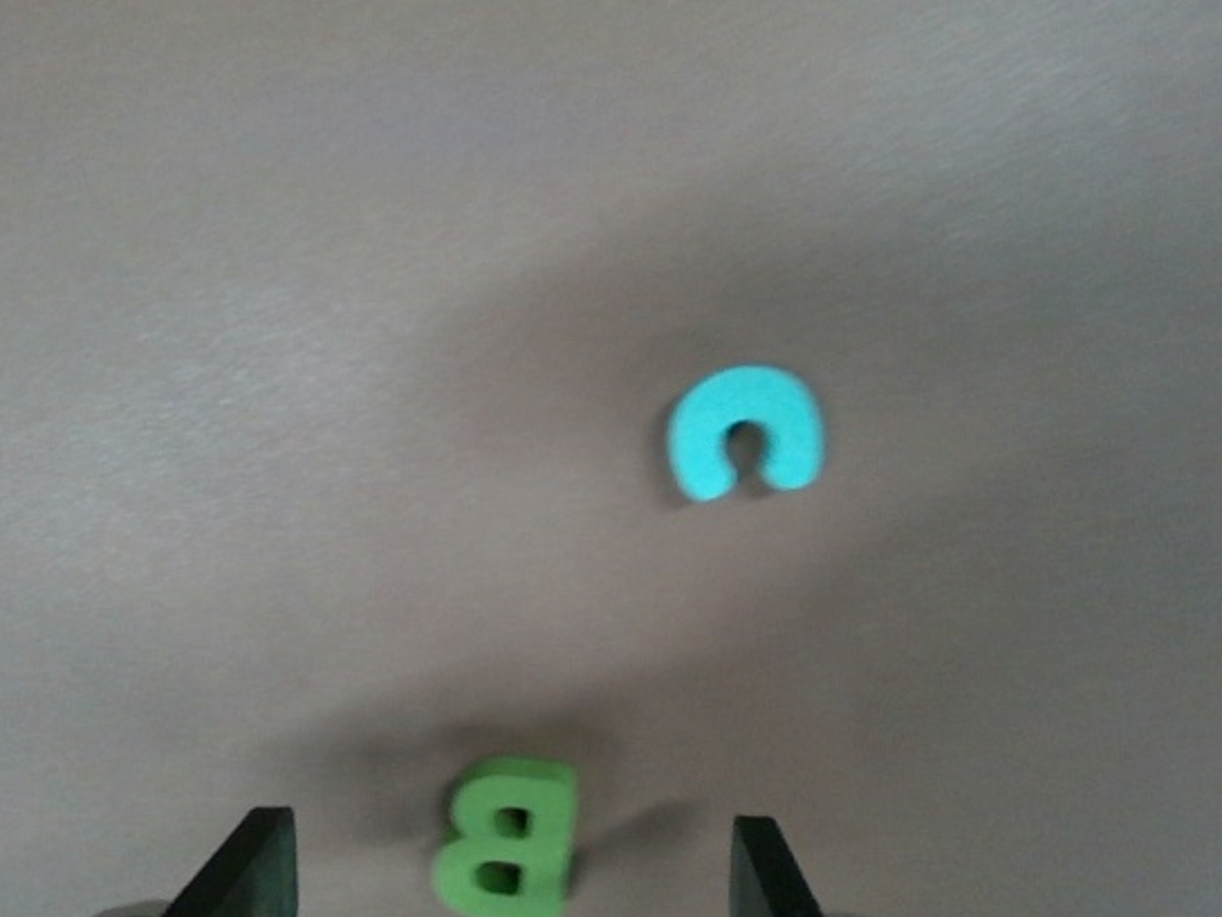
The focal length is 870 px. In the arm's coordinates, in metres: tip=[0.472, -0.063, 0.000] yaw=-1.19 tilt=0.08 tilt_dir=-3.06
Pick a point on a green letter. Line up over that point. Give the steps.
Green letter: at (503, 866)
Where the gripper would land: (514, 856)
Error right in the image ≈ -0.003 m
Error up in the image ≈ -0.005 m
Image right, in the arm's axes = (cos(yaw), sin(yaw)) = (cos(-1.19), sin(-1.19)) = (0.372, -0.928)
Image up, in the arm's axes = (-sin(yaw), cos(yaw)) = (0.928, 0.372)
Move = error right * image right + error up * image up = -0.003 * (0.372, -0.928) + (-0.005) * (0.928, 0.372) = (-0.006, 0.001) m
Goal = tip + move = (0.472, -0.063) + (-0.006, 0.001) = (0.466, -0.062) m
Length of the move = sqrt((-0.006)^2 + 0.001^2) = 0.006 m
Lined up already (within 0.02 m)? 0.006 < 0.02, so yes
